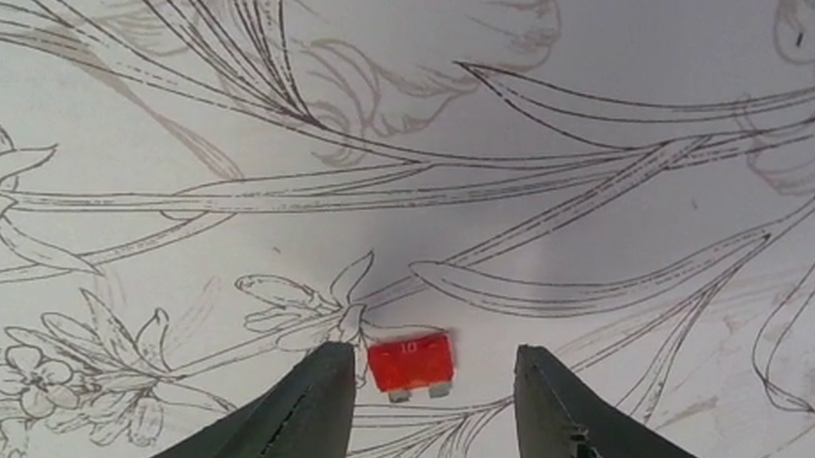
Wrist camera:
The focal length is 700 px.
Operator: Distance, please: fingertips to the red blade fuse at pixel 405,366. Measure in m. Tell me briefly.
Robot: The distance separating the red blade fuse at pixel 405,366 from the fingertips is 0.015m.
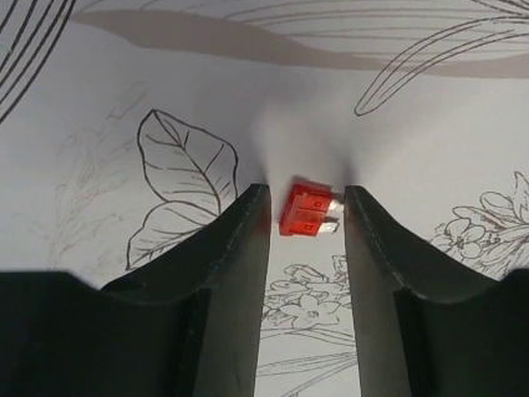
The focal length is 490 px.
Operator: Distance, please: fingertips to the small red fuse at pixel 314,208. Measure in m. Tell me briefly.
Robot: The distance separating the small red fuse at pixel 314,208 from the fingertips is 0.010m.
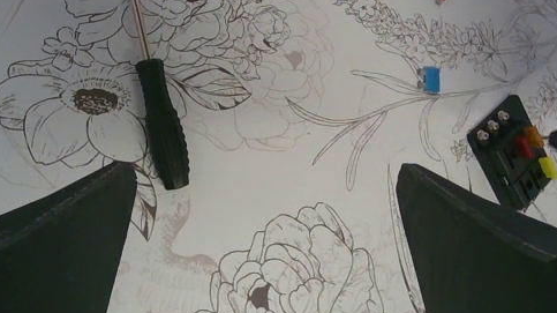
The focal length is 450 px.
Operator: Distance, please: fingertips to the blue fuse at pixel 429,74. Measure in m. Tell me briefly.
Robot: The distance separating the blue fuse at pixel 429,74 from the fingertips is 0.244m.
